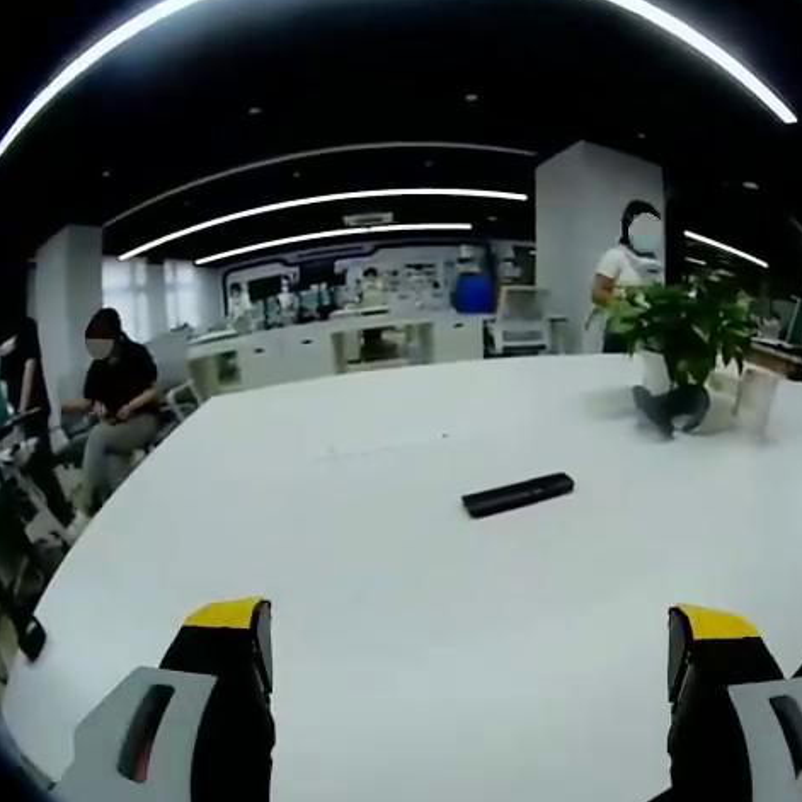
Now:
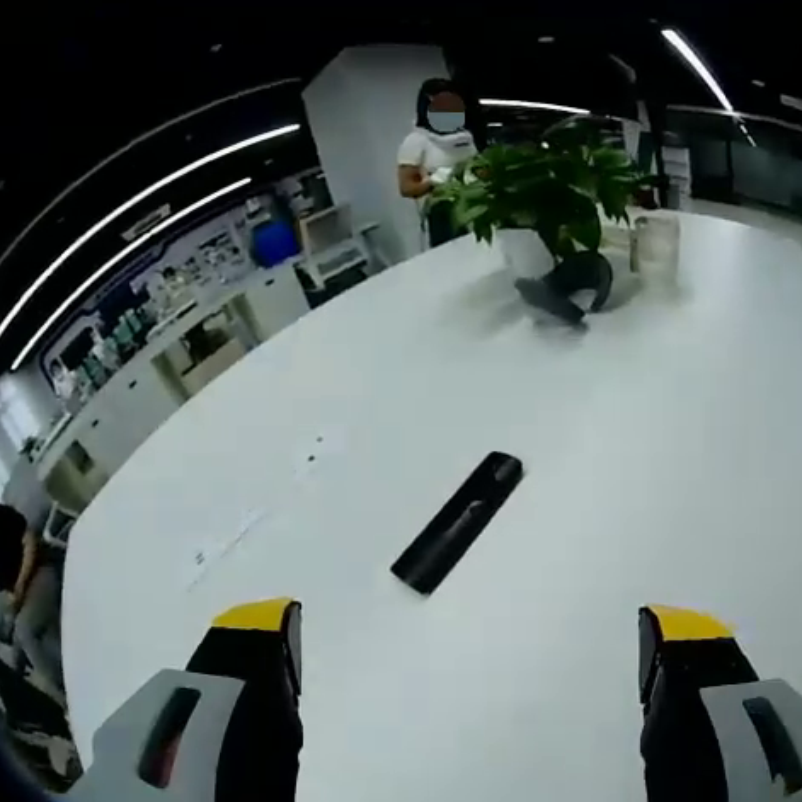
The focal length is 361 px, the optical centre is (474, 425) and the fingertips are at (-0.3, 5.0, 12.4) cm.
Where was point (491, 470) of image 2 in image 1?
[554, 480]
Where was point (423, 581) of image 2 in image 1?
[479, 511]
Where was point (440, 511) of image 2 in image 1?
[509, 485]
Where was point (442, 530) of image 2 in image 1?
[504, 494]
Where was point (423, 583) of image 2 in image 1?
[479, 512]
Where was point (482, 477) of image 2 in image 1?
[547, 480]
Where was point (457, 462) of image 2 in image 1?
[536, 471]
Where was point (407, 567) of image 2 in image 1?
[473, 500]
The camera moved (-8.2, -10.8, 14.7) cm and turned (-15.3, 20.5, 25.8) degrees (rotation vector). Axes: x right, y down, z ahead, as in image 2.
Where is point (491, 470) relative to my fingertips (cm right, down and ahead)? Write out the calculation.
In image 1: (554, 480)
Lens distortion: small
With the camera's turn undone = (554, 480) rotated by (15.3, -20.5, -25.8) degrees = (421, 374)
Disparity in y = 374 - 470 = -96 px
Pixels from centre = 374 - 425 = -51 px
Depth = (focal length × move down - pixels from centre × move ahead) / disparity = (361 × (-10.8) - (-51) × 14.7) / (-96) = (-3898.8 - (-749.7)) / (-96) = -3149.1 / (-96) = 32.8 cm
Right of the camera = (x - centre x) × depth / focal length = (491 - 474) × 32.8 / 361 = 1.5 cm
Down from the camera = (y - centre y) × depth / focal length = (470 - 425) × 32.8 / 361 = 4.1 cm
Offset = (right, down, depth) - fingertips = (1.5, 4.1, 32.8) - (-0.3, 5.0, 12.4) = (1.8, -0.9, 20.4) cm
Would the fingertips close on that exact spot? no
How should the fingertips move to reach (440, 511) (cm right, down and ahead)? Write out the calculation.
In image 1: (509, 485)
Lens distortion: small
With the camera's turn undone = (509, 485) rotated by (15.3, -20.5, -25.8) degrees = (383, 398)
Disparity in y = 398 - 511 = -113 px
Pixels from centre = 398 - 425 = -27 px
Depth = (focal length × move down - pixels from centre × move ahead) / disparity = (361 × (-10.8) - (-27) × 14.7) / (-113) = (-3898.8 - (-396.9)) / (-113) = -3501.9 / (-113) = 31.0 cm
Right of the camera = (x - centre x) × depth / focal length = (440 - 474) × 31.0 / 361 = -2.9 cm
Down from the camera = (y - centre y) × depth / focal length = (511 - 425) × 31.0 / 361 = 7.4 cm
Offset = (right, down, depth) - fingertips = (-2.9, 7.4, 31.0) - (-0.3, 5.0, 12.4) = (-2.6, 2.4, 18.6) cm
Would the fingertips close on that exact spot? no
